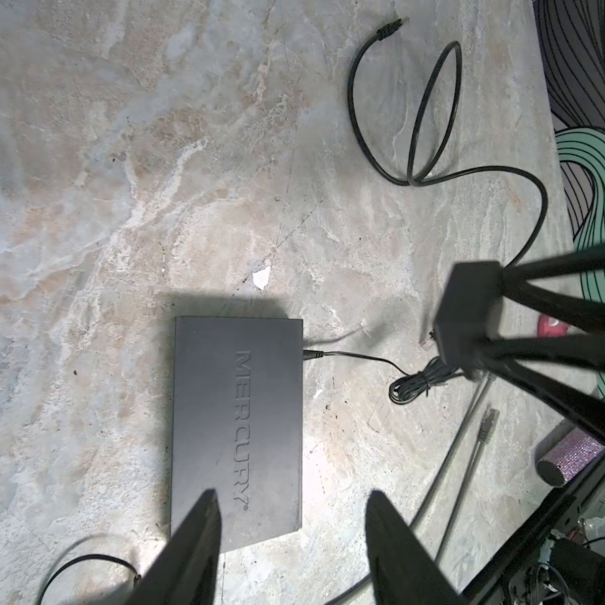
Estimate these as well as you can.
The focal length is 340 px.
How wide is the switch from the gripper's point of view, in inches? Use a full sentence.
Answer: The true width of the switch is 4.0 inches.
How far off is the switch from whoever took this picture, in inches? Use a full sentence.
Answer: From where the picture was taken, the switch is about 10.0 inches away.
